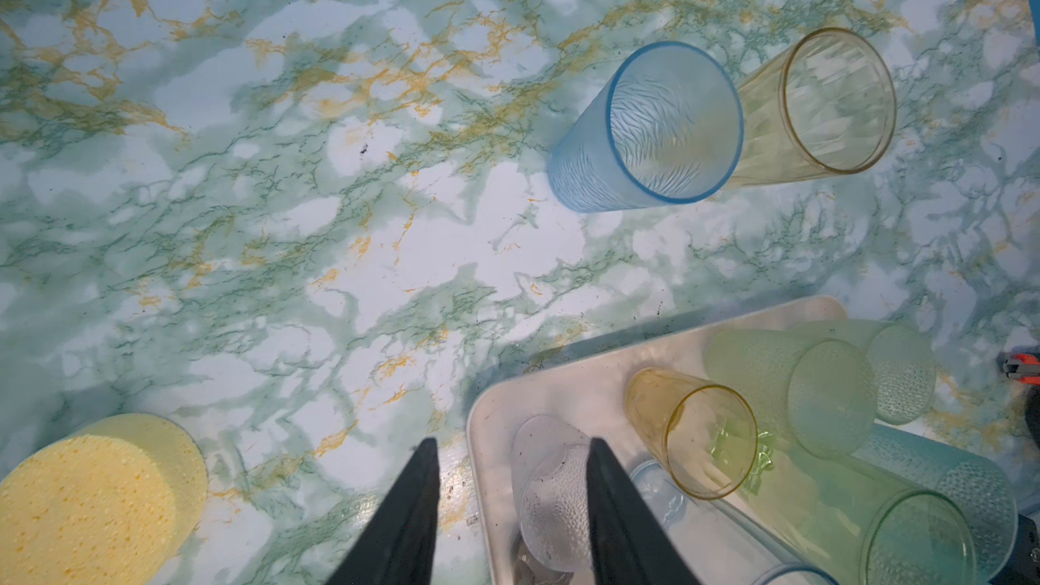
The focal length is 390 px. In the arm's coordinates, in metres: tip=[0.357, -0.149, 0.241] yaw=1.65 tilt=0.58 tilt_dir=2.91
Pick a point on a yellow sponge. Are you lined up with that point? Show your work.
Yellow sponge: pixel (93, 512)
Spot straight below the gripper: (450, 329)
Offset right in the picture: about -0.216 m
Offset up in the picture: about -0.093 m
Picture right, in the arm's axes = (cos(yaw), sin(yaw)) = (cos(1.65), sin(1.65)) = (-0.079, 0.997)
Picture up, in the arm's axes = (-sin(yaw), cos(yaw)) = (-0.997, -0.079)
Move = offset right * picture right + offset up * picture up = -0.216 * (-0.079, 0.997) + (-0.093) * (-0.997, -0.079) = (0.110, -0.208) m
Goal = tip + move = (0.357, -0.149) + (0.110, -0.208) = (0.467, -0.357) m
Length of the move = sqrt(0.110^2 + (-0.208)^2) = 0.235 m
Lined up (within 0.02 m)? 0.235 >= 0.02, so no
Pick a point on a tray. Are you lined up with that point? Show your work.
Tray: pixel (577, 392)
Spot straight below the gripper: (450, 329)
Offset right in the picture: about 0.108 m
Offset up in the picture: about -0.053 m
Picture right, in the arm's axes = (cos(yaw), sin(yaw)) = (cos(1.65), sin(1.65)) = (-0.079, 0.997)
Picture up, in the arm's axes = (-sin(yaw), cos(yaw)) = (-0.997, -0.079)
Move = offset right * picture right + offset up * picture up = 0.108 * (-0.079, 0.997) + (-0.053) * (-0.997, -0.079) = (0.044, 0.112) m
Goal = tip + move = (0.357, -0.149) + (0.044, 0.112) = (0.401, -0.037) m
Length of the move = sqrt(0.044^2 + 0.112^2) = 0.120 m
Lined up (within 0.02 m)? 0.120 >= 0.02, so no
